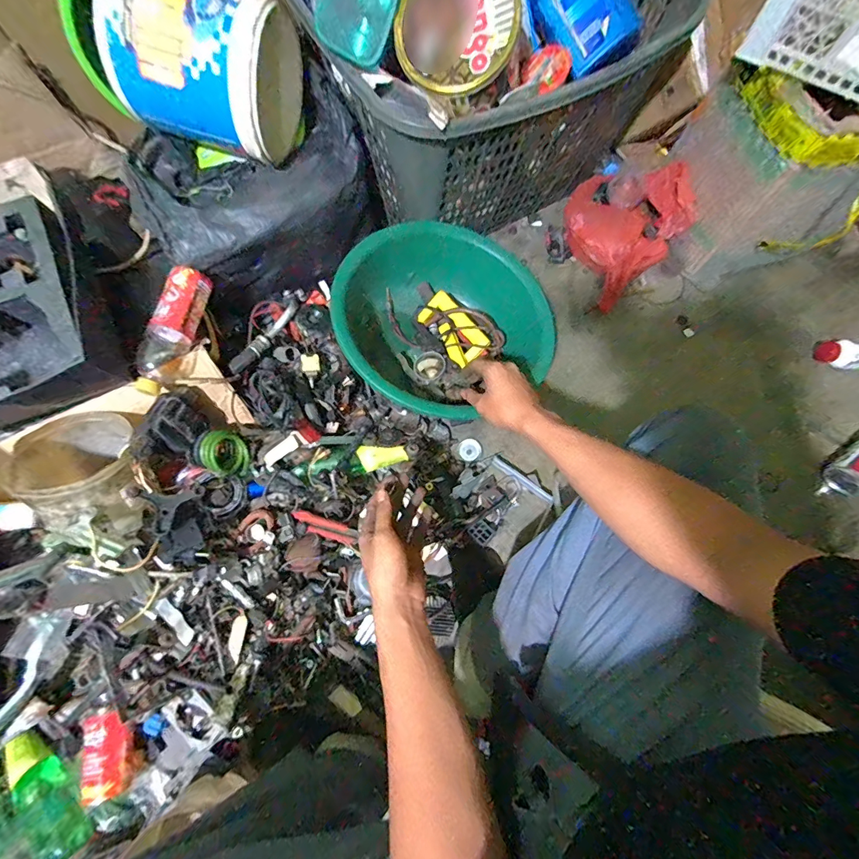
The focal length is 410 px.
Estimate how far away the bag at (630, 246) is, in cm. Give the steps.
Edges: (607, 175), (607, 312)
Actual size ≈ 27.6 cm
Size in the image = 312 - 175 = 137 px
Distance from the camera = focal length * actual size / size in the image = 410 * 27.6 / 137 = 82.6 cm
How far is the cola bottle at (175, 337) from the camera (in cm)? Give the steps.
Edges: (198, 270), (146, 393)
Actual size ≈ 19.5 cm
Size in the image = sqrt((198 - 146)^2 + (393 - 270)^2) = 134 px
Distance from the camera = focal length * actual size / size in the image = 410 * 19.5 / 134 = 59.7 cm
